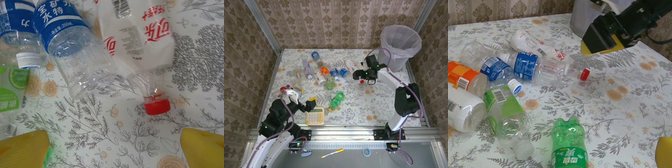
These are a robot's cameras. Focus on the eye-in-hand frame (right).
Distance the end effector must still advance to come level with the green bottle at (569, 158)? About 6.2 inches.
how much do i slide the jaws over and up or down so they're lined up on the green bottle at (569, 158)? Approximately 1.3 inches to the right and 7.1 inches down.
